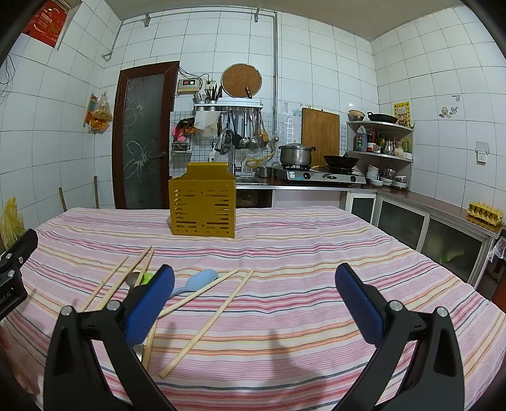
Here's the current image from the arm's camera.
longest side of the pot at (x=294, y=154): 9in.
distance from camera to the striped cloth: 6in.
